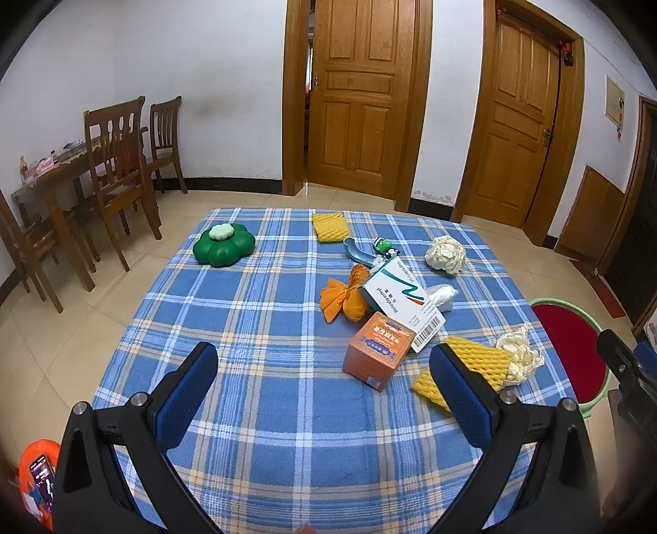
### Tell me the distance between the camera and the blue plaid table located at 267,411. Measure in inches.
about 7.4 inches

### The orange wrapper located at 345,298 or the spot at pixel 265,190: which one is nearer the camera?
the orange wrapper located at 345,298

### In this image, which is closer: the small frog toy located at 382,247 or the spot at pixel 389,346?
the spot at pixel 389,346

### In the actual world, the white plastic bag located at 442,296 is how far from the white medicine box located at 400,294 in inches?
about 2.8 inches

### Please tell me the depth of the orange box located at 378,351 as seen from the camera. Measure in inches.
about 7.6 inches

